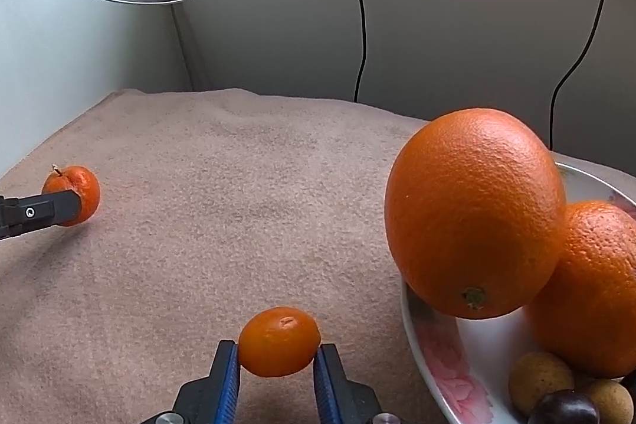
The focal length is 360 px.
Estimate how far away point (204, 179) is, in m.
0.237
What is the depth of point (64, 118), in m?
0.338
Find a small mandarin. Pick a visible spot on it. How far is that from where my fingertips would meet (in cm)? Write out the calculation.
Where the fingertips would meet: pixel (275, 361), depth ≈ 12.9 cm
Small mandarin: pixel (279, 340), depth ≈ 11.5 cm
Ahead = object depth − fingertip depth = 11.5 − 12.9 = -1.4 cm
Right of the fingertips ≈ 0.1 cm
Down from the fingertips ≈ -1.1 cm
Distance = √(ahead² + right² + down²) = √((-1.4)² + 0.1² + (-1.1)²) = 1.8 cm
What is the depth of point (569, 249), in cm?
9.5
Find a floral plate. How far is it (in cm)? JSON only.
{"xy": [442, 360], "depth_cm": 10.9}
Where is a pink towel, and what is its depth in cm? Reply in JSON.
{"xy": [210, 173], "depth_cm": 24.0}
